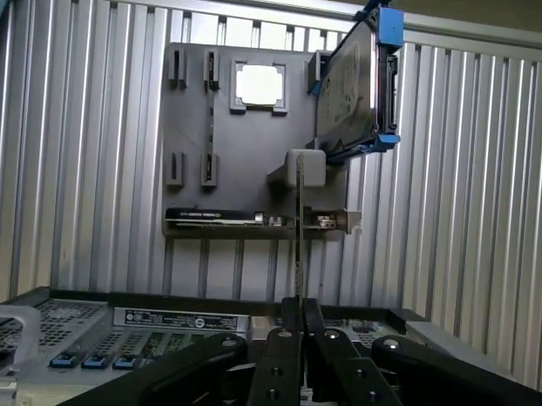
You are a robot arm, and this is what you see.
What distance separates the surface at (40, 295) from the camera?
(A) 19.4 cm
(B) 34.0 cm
B
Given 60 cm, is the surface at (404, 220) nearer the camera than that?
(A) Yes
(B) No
A
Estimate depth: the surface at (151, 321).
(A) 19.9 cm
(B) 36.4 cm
B
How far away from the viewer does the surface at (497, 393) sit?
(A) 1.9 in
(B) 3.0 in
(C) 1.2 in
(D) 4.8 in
B
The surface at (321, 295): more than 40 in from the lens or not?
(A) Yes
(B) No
B
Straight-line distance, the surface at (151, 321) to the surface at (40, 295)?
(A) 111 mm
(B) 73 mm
A
